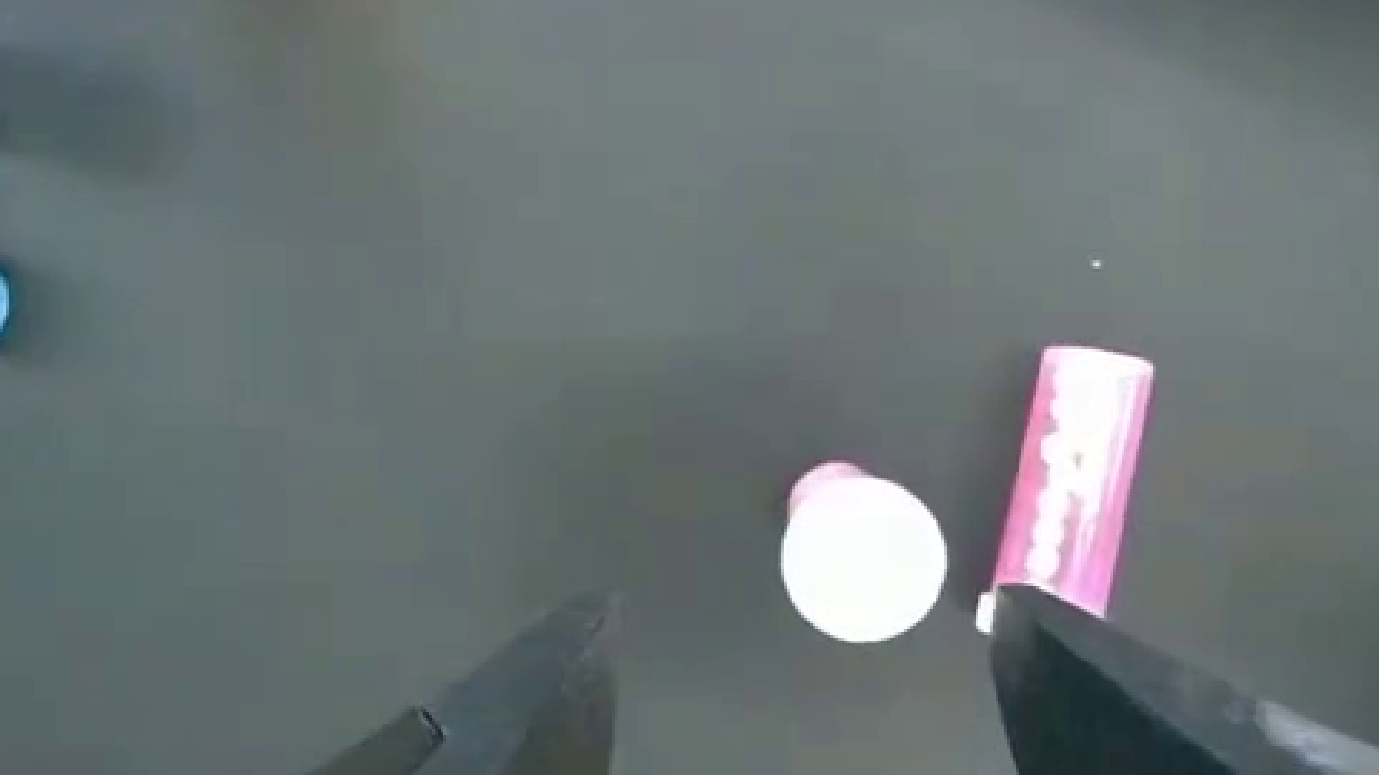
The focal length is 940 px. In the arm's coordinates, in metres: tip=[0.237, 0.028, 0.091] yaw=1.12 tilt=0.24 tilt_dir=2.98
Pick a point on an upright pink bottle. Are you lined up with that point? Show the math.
Upright pink bottle: at (862, 553)
Where the gripper would land: (822, 567)
Gap right in the image ≈ 0.007 m
Gap up in the image ≈ 0.002 m
Image right, in the arm's axes = (cos(yaw), sin(yaw)) = (cos(1.12), sin(1.12)) = (0.436, 0.900)
Image up, in the arm's axes = (-sin(yaw), cos(yaw)) = (-0.900, 0.436)
Move = gap right × image right + gap up × image up = 0.007 × (0.436, 0.900) + 0.002 × (-0.900, 0.436) = (0.001, 0.007) m
Goal = tip + move = (0.237, 0.028) + (0.001, 0.007) = (0.238, 0.035) m
Distance to move = √(0.001² + 0.007²) = 0.007 m
Lined up (within 0.02 m)? 0.007 < 0.02, so yes
